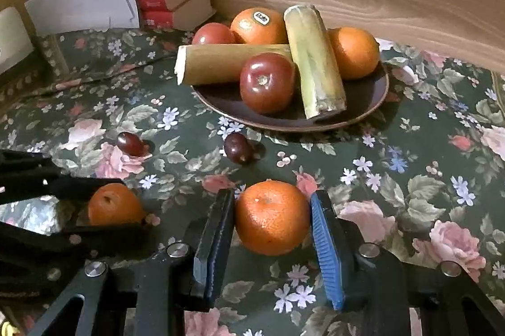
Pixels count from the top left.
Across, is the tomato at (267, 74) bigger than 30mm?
yes
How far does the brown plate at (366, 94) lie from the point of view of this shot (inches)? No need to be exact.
10in
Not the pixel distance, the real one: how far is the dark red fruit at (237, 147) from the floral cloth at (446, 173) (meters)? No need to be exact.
0.17m
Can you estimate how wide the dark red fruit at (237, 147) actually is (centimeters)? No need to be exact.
2cm
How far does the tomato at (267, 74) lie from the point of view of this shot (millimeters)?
205mm
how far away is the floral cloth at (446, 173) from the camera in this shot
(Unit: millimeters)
190mm
